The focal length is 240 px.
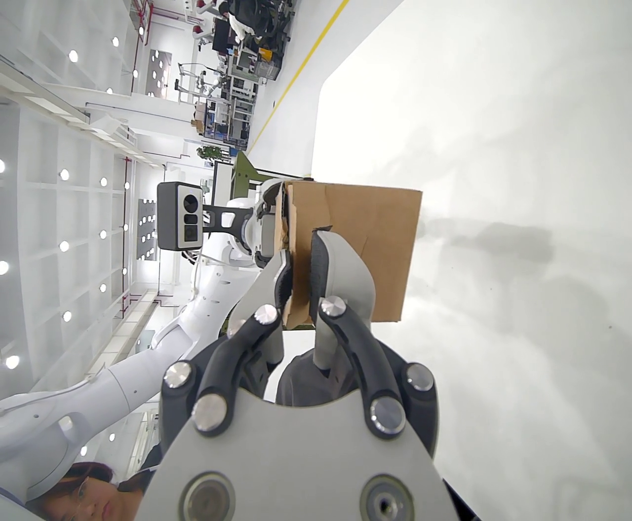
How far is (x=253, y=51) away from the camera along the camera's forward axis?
105.79 inches

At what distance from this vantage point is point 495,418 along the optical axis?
19.4 centimetres

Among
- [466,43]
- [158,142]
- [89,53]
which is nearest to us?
[466,43]

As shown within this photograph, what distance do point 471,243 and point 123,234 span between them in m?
6.33

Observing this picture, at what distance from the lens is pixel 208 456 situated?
0.05 m

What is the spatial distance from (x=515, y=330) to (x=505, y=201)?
0.11m

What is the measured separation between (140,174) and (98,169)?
0.80m

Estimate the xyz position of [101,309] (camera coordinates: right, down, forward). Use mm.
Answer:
(-4123, 1207, 4446)

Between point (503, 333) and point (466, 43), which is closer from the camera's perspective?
point (503, 333)

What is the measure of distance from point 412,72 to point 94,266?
575.9cm

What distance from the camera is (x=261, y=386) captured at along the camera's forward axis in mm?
83

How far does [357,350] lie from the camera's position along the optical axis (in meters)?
0.07

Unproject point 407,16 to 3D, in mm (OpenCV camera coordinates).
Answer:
(140, -331, 313)

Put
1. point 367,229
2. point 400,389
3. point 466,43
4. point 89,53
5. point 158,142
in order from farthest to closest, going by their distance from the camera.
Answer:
point 158,142
point 89,53
point 466,43
point 367,229
point 400,389

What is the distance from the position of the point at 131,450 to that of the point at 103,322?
234.1 cm

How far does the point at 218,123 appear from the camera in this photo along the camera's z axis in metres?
3.67

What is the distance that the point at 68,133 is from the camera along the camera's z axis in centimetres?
335.3

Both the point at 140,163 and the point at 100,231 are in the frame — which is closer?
the point at 100,231

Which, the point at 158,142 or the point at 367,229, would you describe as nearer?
the point at 367,229

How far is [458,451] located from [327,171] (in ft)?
1.64

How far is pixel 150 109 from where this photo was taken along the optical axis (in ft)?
11.43

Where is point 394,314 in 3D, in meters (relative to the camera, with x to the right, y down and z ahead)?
(0.056, 0.045, 0.158)

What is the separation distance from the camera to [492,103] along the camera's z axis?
8.32 inches
